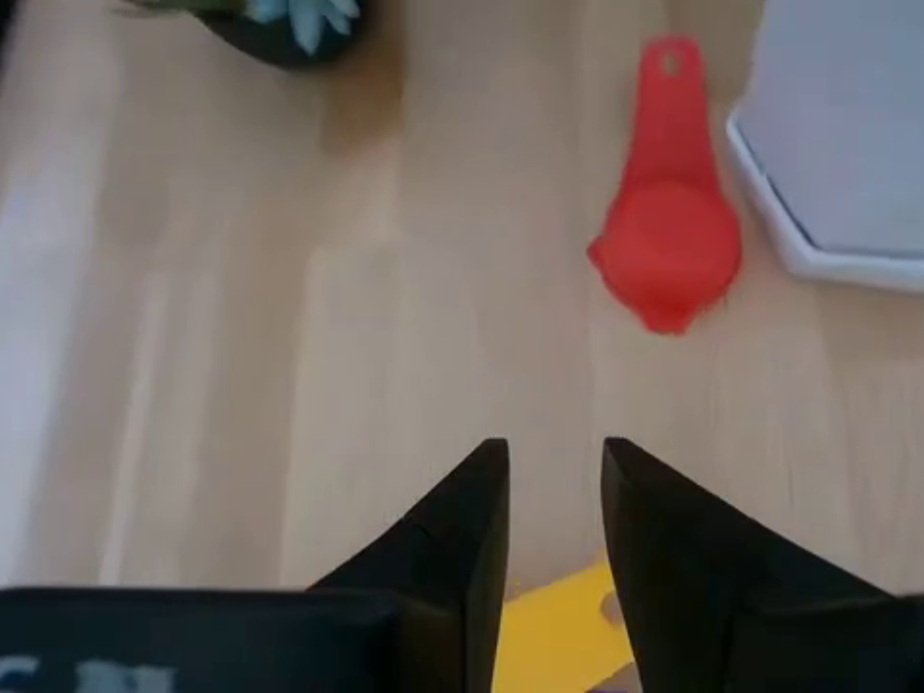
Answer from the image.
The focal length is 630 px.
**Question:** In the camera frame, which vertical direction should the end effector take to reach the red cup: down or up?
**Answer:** up

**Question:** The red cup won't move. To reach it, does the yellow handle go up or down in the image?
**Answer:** up

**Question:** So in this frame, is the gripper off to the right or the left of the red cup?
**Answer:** left

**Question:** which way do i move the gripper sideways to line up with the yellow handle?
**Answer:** right

